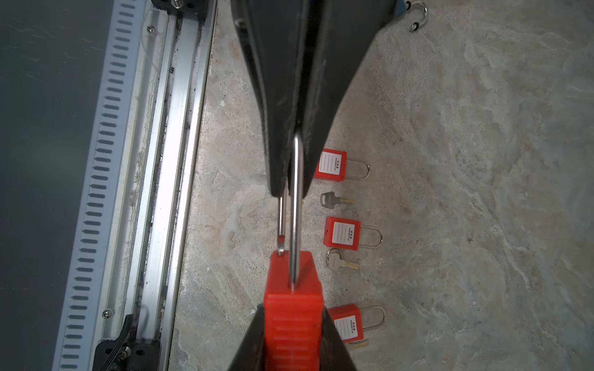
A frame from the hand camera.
In the tool frame, the shackle seen at column 296, row 209's up/down displacement from the approach line is 5.1cm up.
The approach depth from the fingertips to the small silvery key seen at column 337, row 261 is about 17.2cm.
With respect to the gripper tips, the lateral displacement of the small silvery key seen at column 337, row 261 is 7.8cm right.
The shackle seen at column 296, row 209 appears at a camera distance of 7.4cm.
